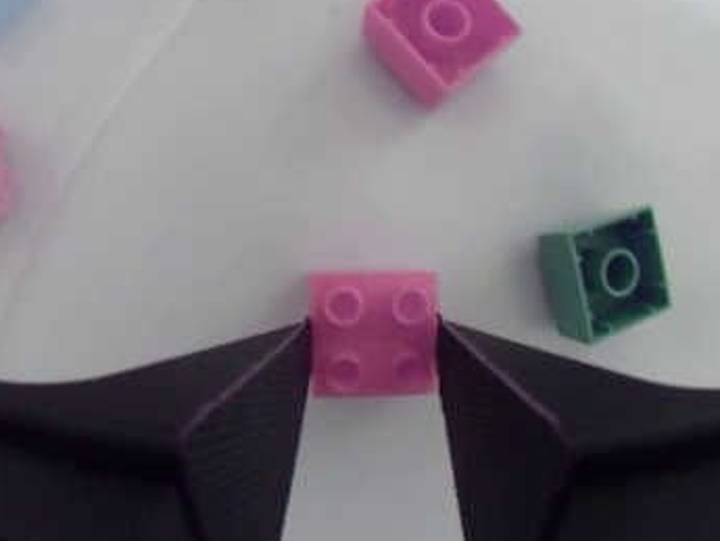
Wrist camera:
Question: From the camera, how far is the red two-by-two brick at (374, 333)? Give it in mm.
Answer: 107 mm

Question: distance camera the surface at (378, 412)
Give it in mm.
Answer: 133 mm

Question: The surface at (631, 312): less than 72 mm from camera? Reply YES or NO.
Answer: NO

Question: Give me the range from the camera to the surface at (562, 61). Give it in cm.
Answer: 13.1 cm

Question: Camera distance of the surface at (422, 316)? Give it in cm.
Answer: 10.5 cm

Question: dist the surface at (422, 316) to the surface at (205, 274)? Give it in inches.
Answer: 2.4 in

